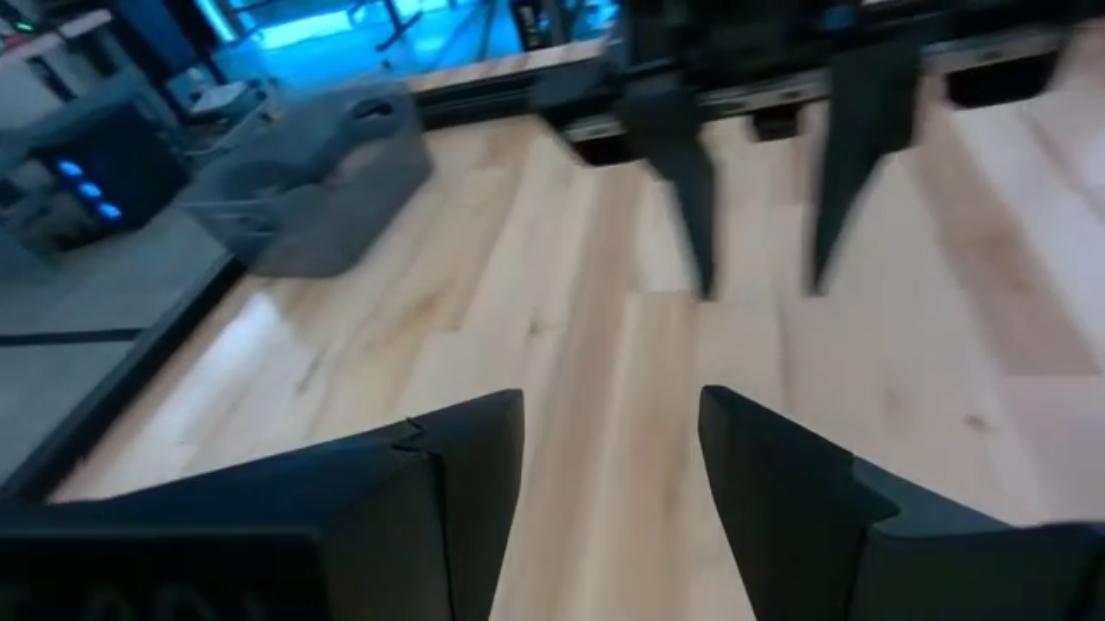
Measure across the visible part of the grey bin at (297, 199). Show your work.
Real span ≈ 20.2 cm
Opposite edges: (229, 250), (418, 121)
Span in the image = √((418 - 229)² + (250 - 121)²) = 229 px
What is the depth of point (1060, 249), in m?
0.300
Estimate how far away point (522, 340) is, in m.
0.355
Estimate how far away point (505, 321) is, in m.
0.371
